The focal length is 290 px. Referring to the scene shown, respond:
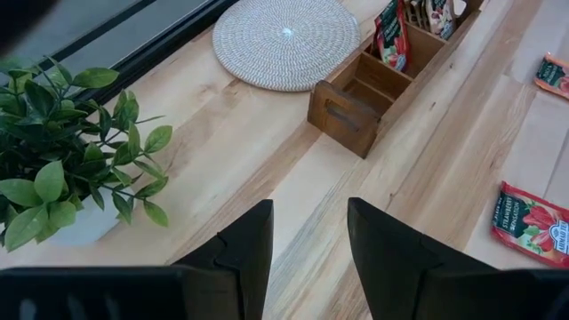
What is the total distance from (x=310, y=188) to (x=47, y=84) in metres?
0.223

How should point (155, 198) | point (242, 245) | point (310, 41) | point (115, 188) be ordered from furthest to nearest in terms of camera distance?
point (310, 41)
point (155, 198)
point (115, 188)
point (242, 245)

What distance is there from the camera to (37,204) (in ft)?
0.537

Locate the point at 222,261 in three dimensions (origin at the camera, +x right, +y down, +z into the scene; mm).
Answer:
(-14, 21, 61)

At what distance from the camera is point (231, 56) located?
0.363 meters

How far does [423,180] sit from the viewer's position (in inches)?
11.64

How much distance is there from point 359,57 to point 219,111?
6.65 inches

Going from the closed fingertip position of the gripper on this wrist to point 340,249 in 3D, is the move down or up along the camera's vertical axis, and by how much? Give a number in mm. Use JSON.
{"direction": "down", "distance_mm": 60}

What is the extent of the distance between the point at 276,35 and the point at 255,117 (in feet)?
0.435

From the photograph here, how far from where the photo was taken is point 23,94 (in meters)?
0.184

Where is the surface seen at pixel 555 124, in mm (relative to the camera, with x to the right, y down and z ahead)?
(310, -44, 329)

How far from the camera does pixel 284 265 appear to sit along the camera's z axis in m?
0.255

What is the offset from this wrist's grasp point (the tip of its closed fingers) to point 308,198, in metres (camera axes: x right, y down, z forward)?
(0.012, 0.016, 0.175)

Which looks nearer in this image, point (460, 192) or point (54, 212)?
point (54, 212)

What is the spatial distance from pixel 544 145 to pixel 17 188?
46.5 centimetres

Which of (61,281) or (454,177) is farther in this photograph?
(454,177)

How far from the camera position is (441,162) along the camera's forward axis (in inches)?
12.02

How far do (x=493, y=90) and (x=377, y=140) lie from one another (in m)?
0.177

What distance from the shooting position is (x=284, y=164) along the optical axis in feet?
0.990

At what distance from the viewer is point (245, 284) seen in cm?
6.4

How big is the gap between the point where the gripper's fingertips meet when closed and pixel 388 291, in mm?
42

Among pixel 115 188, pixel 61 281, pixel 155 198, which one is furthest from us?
pixel 155 198

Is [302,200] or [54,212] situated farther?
[302,200]

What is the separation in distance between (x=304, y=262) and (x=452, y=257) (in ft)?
0.679

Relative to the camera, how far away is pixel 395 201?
0.933ft

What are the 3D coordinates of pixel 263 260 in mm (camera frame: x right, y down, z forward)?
(-7, 29, 84)

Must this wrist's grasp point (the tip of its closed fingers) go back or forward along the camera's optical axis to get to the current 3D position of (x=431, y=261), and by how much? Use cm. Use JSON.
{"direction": "back", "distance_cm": 4.9}
